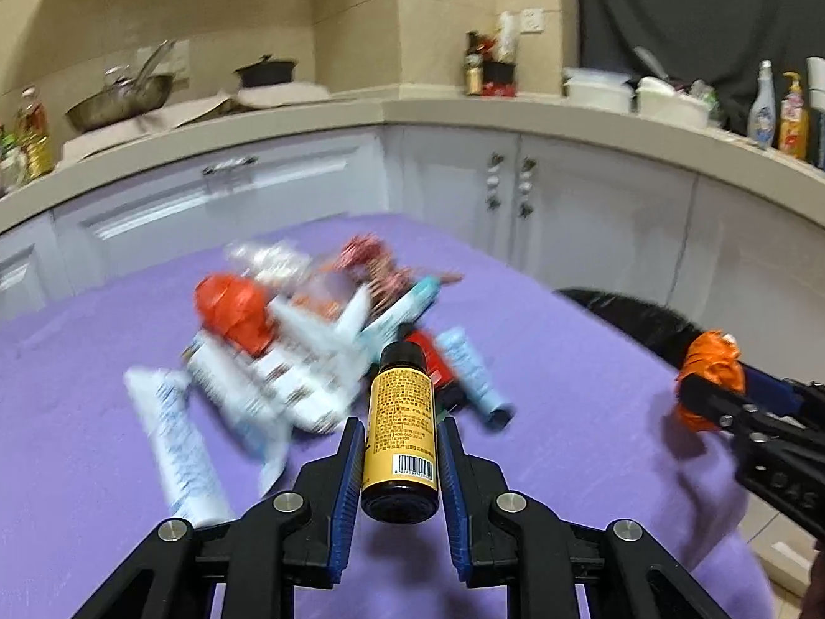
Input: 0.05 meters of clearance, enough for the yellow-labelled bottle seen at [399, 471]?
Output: Yes
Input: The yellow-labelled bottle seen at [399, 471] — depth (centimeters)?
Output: About 10.3 centimeters
